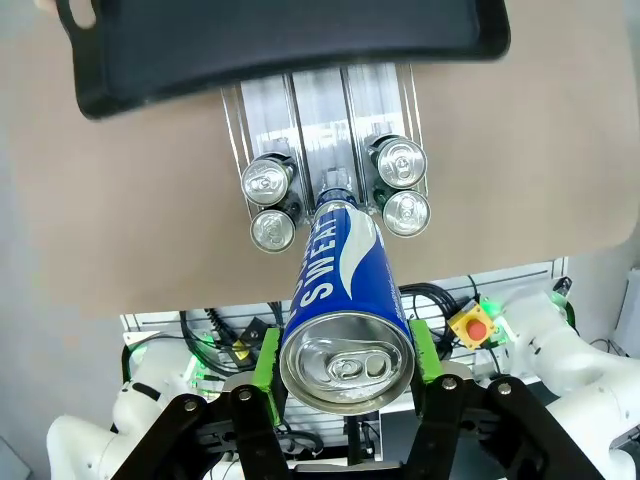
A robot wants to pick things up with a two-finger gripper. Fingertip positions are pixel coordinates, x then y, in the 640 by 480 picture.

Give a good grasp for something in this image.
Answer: [[370, 187], [427, 181]]

